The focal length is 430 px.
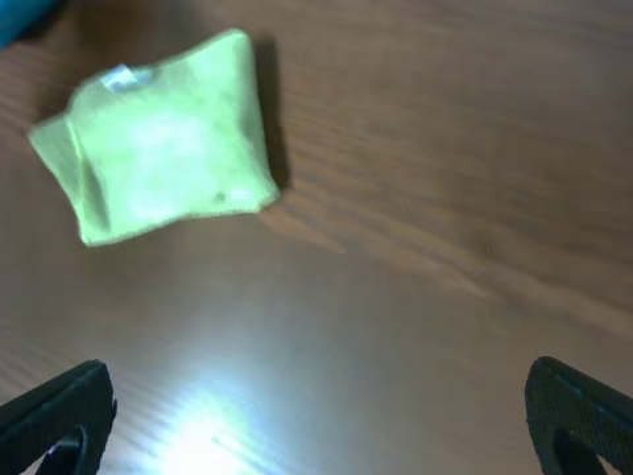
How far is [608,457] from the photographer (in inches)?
2.76

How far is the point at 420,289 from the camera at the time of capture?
28.8 cm

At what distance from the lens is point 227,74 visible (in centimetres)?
29.7

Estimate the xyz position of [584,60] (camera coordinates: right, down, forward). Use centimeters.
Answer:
(18.8, -12.4, 29.8)

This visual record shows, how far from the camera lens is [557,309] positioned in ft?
0.891

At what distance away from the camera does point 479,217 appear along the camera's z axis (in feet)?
0.951

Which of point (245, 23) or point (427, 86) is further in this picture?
point (245, 23)

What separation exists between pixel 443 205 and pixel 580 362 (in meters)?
0.129

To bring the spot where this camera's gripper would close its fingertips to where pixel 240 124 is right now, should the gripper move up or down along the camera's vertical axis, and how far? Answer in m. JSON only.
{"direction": "up", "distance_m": 0.111}

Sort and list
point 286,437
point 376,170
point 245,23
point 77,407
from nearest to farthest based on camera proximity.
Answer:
point 77,407 → point 286,437 → point 376,170 → point 245,23

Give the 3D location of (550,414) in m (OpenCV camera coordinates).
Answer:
(0.047, 0.036, 0.086)

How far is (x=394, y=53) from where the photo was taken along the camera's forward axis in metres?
0.322

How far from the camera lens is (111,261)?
1.081 feet

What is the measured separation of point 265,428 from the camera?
28.7 cm

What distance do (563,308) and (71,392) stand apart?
0.279 m

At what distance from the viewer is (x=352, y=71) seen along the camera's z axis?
1.067 feet

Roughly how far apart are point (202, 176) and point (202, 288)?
3.29 inches

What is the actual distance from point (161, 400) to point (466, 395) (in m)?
0.208

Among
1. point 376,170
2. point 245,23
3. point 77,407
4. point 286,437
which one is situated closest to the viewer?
point 77,407

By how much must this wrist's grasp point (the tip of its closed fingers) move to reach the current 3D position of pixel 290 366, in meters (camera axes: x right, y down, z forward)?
(-0.017, 0.053, 0.197)

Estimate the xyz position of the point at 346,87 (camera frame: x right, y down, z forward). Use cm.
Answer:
(2.2, -11.4, 32.4)

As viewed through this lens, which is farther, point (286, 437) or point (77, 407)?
point (286, 437)

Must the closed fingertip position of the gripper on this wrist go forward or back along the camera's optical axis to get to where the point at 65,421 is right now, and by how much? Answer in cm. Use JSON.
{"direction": "back", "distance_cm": 1.7}

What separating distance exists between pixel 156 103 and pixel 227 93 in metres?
0.051

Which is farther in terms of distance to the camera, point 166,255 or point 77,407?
point 166,255

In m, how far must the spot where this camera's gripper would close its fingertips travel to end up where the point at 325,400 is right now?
0.204

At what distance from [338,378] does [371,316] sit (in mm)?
47
